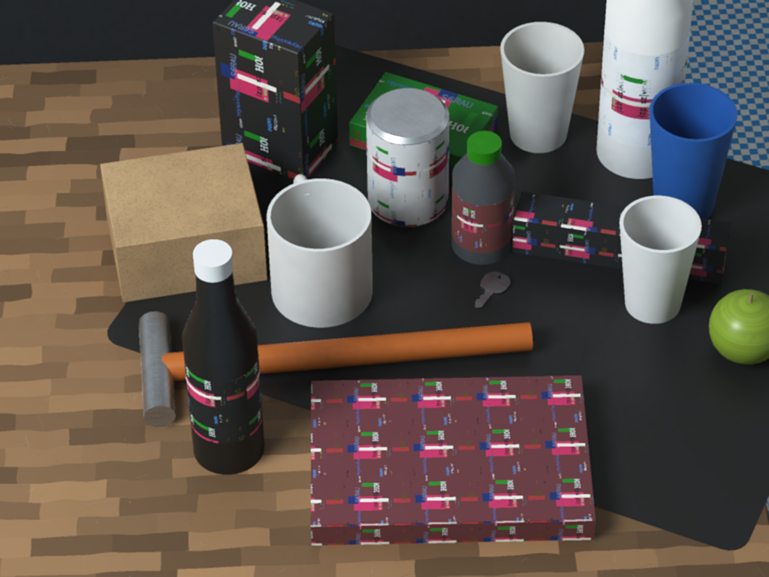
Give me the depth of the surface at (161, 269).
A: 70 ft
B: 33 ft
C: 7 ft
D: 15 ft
C
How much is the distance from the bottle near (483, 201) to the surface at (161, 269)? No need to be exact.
1 ft
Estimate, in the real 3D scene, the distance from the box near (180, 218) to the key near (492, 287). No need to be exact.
1 ft
